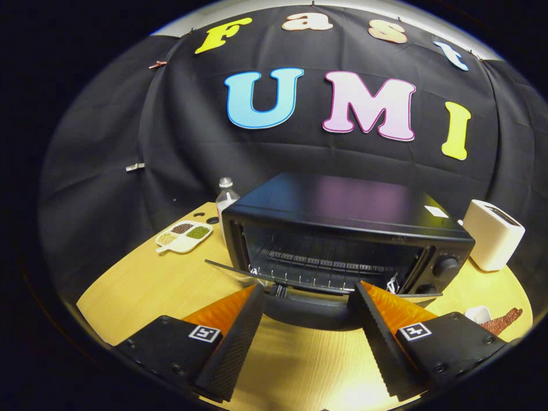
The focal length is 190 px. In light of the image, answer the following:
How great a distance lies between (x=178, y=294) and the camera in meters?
0.299

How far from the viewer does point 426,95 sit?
0.426 metres

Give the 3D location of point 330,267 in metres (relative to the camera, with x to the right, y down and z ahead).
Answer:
(0.101, 0.131, 0.314)

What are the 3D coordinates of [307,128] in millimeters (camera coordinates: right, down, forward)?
(113, -331, 638)

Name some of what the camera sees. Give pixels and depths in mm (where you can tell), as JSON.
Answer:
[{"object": "clear bottle", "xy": [226, 199]}, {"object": "toaster oven", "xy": [345, 229], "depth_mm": 182}, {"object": "wire rack", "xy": [319, 265]}, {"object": "small white cup", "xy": [478, 313]}, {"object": "white toaster", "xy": [492, 234]}, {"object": "white divided tray", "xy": [184, 236], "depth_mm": 504}]

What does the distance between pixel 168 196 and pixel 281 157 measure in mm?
594

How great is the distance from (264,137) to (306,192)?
1.644ft

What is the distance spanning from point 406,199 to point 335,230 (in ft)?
0.545

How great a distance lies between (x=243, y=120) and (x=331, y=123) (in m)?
0.342

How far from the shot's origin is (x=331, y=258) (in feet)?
1.054

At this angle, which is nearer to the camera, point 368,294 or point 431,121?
point 368,294

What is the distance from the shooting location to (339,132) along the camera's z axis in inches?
24.14

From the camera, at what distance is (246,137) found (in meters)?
0.702

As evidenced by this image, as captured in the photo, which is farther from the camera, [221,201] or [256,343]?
[221,201]

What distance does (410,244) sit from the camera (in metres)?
0.159

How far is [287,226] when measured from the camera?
20.3 cm

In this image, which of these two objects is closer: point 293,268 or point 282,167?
point 293,268

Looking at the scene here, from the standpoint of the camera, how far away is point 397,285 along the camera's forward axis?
0.657ft
